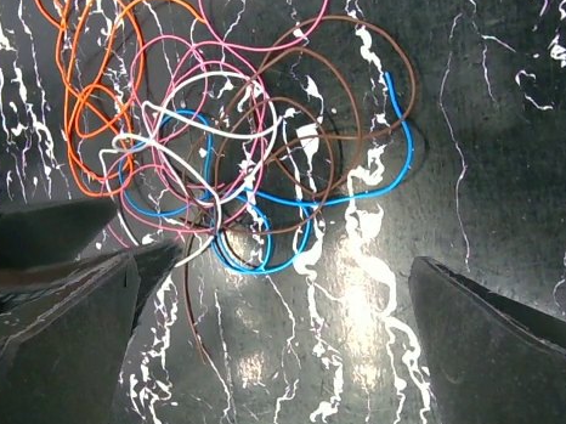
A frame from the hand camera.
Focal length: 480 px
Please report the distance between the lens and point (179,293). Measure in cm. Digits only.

35.7

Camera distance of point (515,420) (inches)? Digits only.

3.3

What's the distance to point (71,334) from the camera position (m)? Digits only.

0.100

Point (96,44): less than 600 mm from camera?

Yes.

